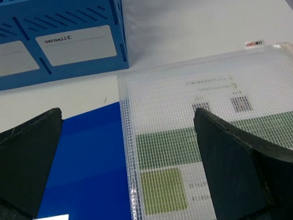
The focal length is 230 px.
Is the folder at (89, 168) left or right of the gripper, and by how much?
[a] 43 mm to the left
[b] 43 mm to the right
[a] 43 mm to the left

